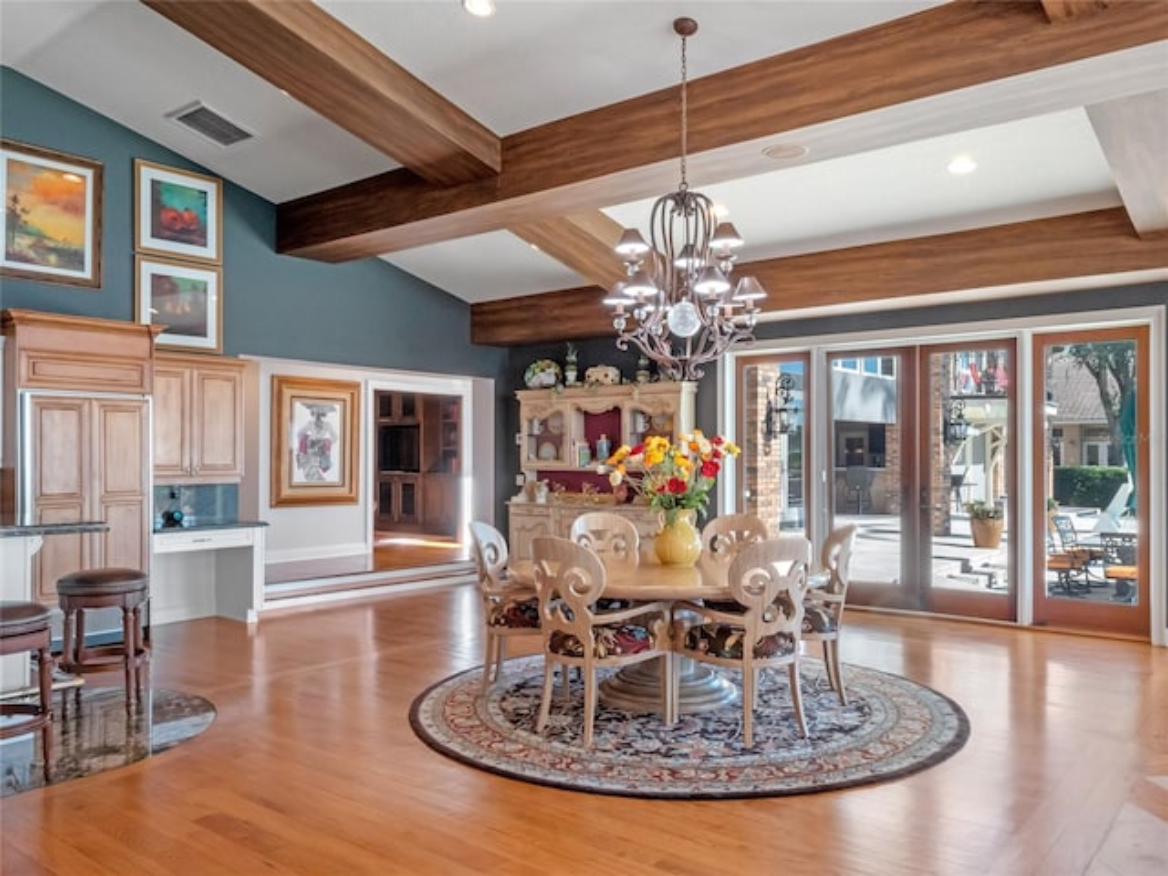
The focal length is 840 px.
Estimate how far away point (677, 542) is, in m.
4.54
